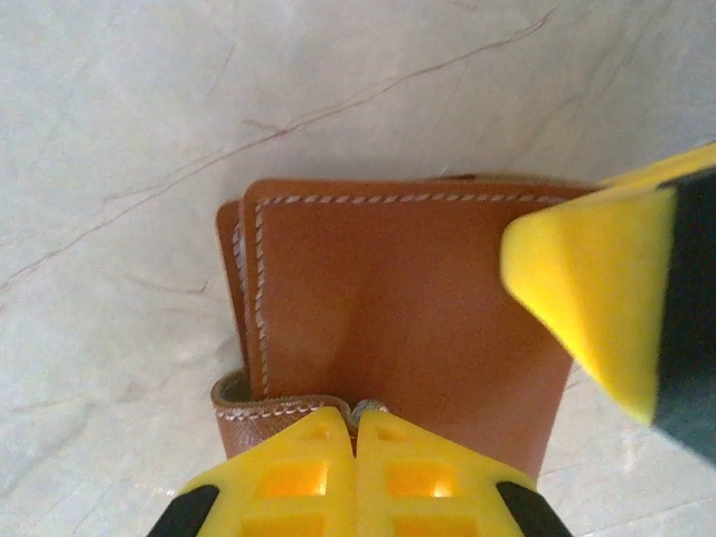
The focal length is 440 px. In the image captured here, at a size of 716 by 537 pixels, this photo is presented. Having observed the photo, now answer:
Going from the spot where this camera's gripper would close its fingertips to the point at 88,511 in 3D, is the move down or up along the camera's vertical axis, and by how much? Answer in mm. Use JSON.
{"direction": "down", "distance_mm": 29}

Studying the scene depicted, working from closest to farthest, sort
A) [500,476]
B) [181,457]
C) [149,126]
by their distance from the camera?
[500,476] < [149,126] < [181,457]

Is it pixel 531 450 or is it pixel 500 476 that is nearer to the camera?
pixel 500 476

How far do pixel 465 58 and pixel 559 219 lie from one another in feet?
0.14

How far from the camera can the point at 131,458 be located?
112 millimetres

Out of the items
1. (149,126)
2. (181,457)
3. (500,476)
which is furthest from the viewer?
(181,457)

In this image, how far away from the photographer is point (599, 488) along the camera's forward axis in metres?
0.15

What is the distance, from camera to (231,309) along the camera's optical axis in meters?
0.10

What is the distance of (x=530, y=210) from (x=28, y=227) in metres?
0.10

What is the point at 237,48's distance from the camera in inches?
3.26

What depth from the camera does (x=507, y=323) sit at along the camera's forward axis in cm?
10.1

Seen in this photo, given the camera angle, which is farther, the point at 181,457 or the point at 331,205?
the point at 181,457

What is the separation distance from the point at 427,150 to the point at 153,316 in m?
0.07

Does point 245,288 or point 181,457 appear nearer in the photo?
point 245,288

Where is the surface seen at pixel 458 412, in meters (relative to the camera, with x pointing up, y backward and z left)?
(-0.035, -0.109, -0.027)

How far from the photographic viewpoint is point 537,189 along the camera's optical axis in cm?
8.9

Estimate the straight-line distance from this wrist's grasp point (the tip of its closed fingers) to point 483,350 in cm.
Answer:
3.6

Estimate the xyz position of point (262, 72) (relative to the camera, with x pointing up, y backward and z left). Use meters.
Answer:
(0.038, -0.085, 0.017)

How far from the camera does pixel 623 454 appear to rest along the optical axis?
15.1cm

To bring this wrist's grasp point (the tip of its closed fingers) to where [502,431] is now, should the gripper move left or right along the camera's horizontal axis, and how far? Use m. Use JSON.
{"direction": "right", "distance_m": 0.039}

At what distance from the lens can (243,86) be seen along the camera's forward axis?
0.09 metres

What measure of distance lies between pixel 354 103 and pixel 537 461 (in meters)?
0.11

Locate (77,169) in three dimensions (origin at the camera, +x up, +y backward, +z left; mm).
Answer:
(20, -85, 54)

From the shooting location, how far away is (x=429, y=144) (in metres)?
0.10

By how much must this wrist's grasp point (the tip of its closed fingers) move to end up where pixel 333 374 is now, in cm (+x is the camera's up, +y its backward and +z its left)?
(1.2, -0.3, 0.5)

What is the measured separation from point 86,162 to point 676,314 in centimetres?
10.1

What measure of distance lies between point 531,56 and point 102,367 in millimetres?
119
